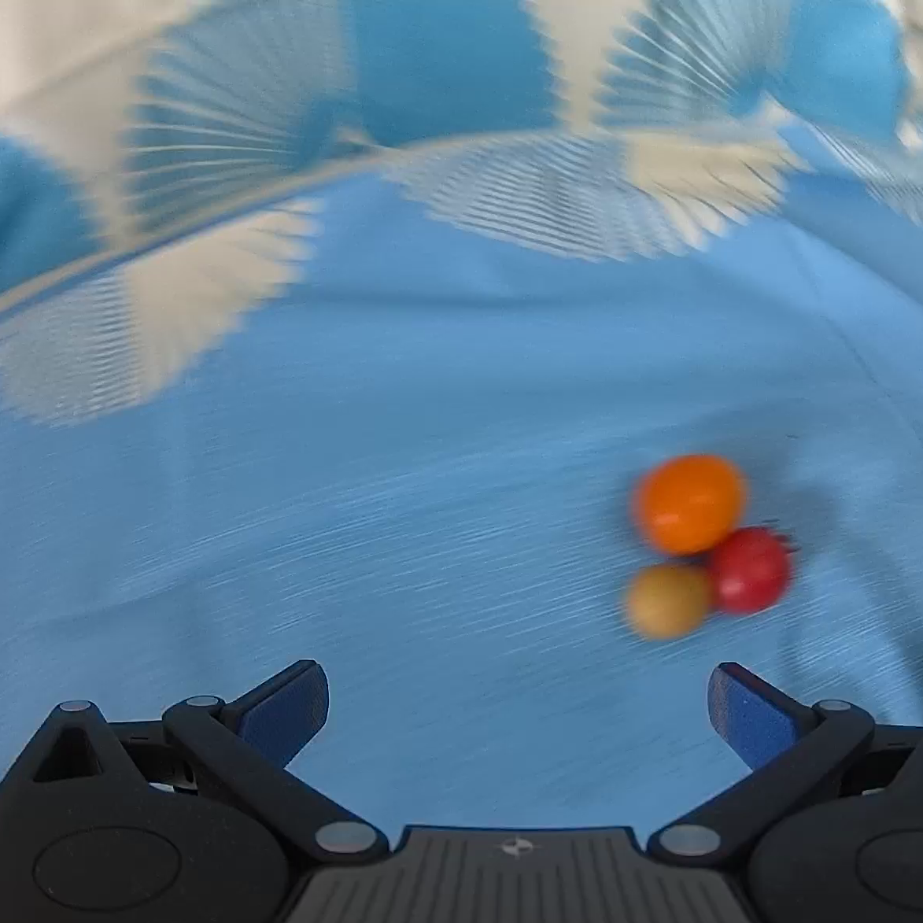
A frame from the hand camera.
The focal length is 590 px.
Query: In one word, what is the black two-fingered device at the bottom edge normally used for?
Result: Gripping
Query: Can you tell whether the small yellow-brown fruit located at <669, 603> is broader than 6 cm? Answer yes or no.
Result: No
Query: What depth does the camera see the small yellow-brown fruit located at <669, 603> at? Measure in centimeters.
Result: 18.3 cm
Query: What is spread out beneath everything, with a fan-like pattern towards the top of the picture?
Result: A blue patterned cloth
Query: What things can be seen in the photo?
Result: An orange round fruit, a red round fruit, a yellow-brown round fruit, a blue patterned cloth and a black gripper.
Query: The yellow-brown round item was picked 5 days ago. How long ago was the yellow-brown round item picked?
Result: 5 days ago
